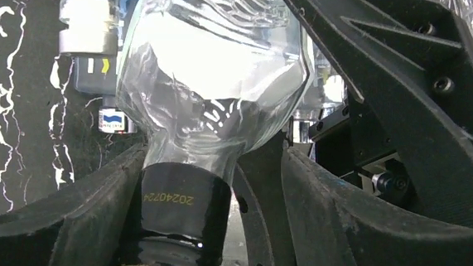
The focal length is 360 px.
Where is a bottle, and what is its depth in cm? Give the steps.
Position in the image: (218, 65)
Endpoints: (118, 100), (291, 112)
Size in pixels = √((291 - 118)² + (112 - 100)²) = 173 px
Real size ≈ 6.4 cm
Distance from the camera = focal length × real size / size in pixels = 360 × 6.4 / 173 = 13.3 cm
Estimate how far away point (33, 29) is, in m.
0.350
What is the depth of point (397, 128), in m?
0.114
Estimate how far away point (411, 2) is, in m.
0.143
